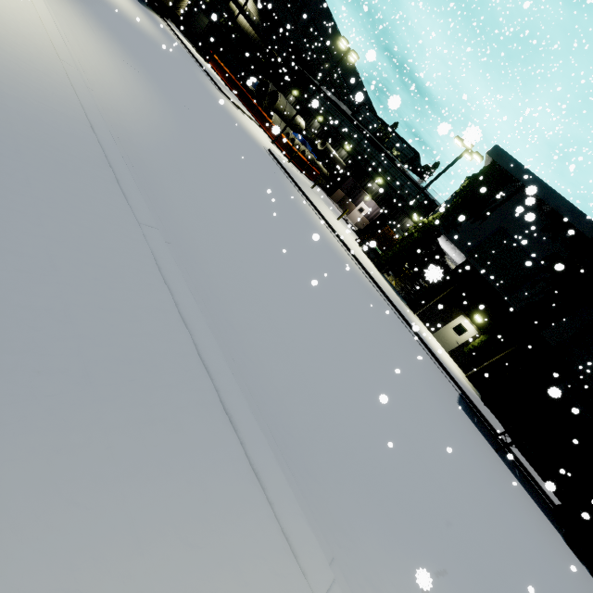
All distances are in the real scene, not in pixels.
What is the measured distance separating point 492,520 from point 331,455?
6.37 metres

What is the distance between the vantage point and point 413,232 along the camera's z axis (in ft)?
70.5

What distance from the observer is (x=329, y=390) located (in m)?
5.94

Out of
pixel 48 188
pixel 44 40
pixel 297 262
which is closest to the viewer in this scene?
pixel 48 188

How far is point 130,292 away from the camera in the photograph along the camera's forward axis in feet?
11.4

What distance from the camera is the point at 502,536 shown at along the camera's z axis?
24.6 ft

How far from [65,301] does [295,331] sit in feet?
14.3

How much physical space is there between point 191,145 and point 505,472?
55.9ft

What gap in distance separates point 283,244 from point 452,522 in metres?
8.49

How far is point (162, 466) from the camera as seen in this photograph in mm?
2502

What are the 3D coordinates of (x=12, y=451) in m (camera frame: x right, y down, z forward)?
(-1.83, 1.00, 1.91)

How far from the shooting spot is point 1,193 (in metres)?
3.10

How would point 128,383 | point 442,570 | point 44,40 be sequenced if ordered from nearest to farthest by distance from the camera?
1. point 128,383
2. point 442,570
3. point 44,40

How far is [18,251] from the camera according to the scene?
2814 millimetres

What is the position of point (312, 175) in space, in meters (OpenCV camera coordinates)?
(1.72, -12.85, 31.52)

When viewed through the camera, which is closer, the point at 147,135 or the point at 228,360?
the point at 228,360

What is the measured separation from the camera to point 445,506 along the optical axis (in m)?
6.29

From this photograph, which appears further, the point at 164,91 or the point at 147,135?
the point at 164,91

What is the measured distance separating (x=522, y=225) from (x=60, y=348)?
23.5m

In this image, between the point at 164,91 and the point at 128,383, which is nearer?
the point at 128,383

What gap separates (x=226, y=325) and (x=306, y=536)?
2.98 m

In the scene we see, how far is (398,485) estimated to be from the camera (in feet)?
18.0

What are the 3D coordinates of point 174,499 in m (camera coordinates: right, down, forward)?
(-0.99, 1.65, 2.40)
